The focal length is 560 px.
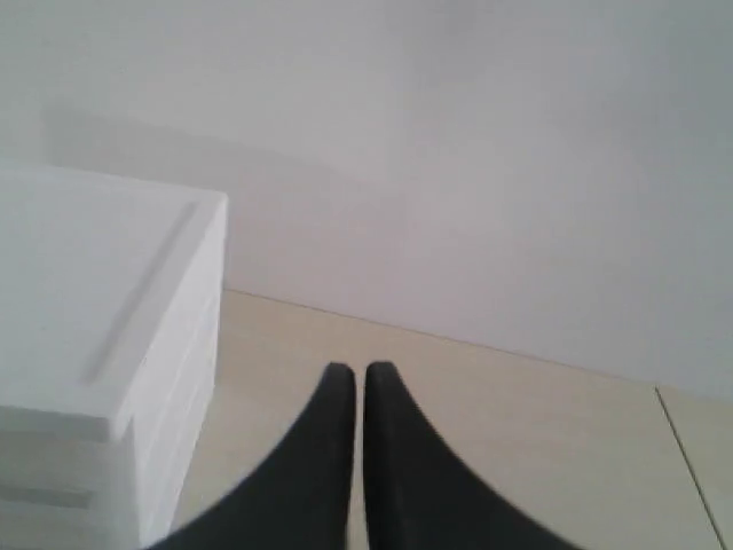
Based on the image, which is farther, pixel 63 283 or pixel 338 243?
pixel 338 243

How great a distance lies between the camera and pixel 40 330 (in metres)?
0.333

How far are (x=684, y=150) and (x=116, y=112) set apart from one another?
0.569 meters

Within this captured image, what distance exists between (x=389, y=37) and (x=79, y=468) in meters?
0.416

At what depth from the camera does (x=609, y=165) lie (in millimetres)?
549

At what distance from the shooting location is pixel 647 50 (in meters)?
0.490

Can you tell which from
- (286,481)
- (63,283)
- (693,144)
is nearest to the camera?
(286,481)

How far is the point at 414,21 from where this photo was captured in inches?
19.99

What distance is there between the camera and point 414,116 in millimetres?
553

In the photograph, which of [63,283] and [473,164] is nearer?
[63,283]

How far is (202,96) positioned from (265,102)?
6.6 centimetres

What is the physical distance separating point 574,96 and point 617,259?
0.187 metres

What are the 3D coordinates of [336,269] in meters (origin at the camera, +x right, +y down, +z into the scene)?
(-0.034, 0.024, 0.665)

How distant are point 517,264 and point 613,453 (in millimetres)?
227

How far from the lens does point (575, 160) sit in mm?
551

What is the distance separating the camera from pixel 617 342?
2.160ft

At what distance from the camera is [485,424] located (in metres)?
0.621

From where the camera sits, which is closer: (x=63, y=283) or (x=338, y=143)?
(x=63, y=283)

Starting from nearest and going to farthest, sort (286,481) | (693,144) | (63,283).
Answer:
(286,481) → (63,283) → (693,144)

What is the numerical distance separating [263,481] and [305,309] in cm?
68.0

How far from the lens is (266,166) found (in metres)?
0.609

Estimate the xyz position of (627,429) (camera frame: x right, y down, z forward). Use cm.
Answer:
(29.8, 20.5, 64.8)

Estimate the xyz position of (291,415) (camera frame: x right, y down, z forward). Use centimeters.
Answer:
(-7.8, 17.6, 59.9)
